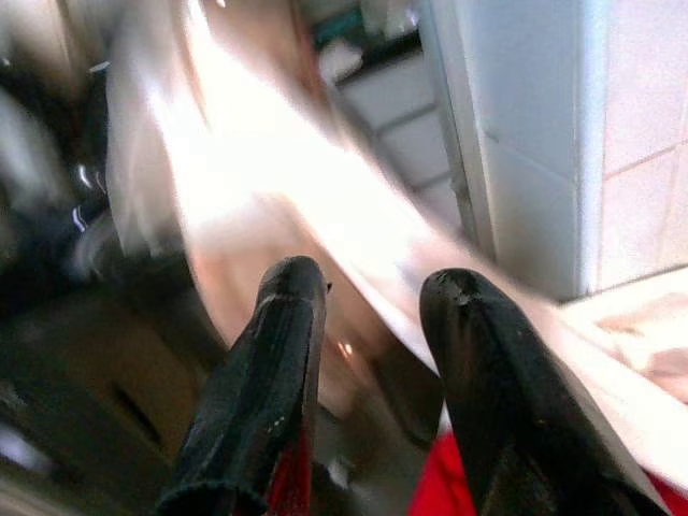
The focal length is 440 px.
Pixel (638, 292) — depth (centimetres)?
~33.0cm.
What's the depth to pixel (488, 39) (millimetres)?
~316mm.
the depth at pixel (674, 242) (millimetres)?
~310mm.
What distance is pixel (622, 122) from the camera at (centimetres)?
~24.5cm.
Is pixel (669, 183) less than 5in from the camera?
Nope.
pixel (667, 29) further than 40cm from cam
Nope.
